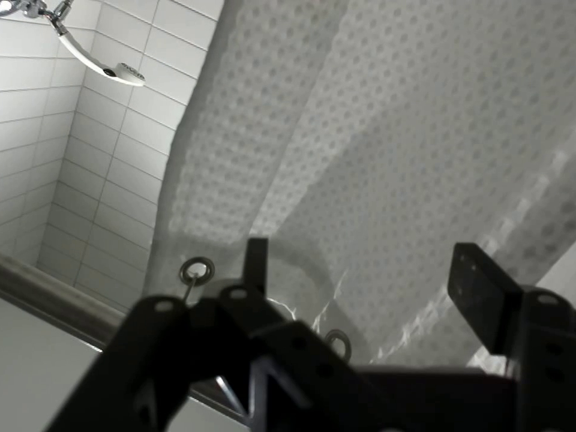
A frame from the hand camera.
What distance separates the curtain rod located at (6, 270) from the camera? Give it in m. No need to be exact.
0.27 m.

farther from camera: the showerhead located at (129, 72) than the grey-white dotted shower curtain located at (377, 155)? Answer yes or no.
Yes.

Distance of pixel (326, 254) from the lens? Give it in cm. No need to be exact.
26 cm.

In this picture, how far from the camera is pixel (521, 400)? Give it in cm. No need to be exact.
8 cm.

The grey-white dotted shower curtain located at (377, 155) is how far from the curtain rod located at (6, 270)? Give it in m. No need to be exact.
0.24 m.

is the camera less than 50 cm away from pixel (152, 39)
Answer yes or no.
No.

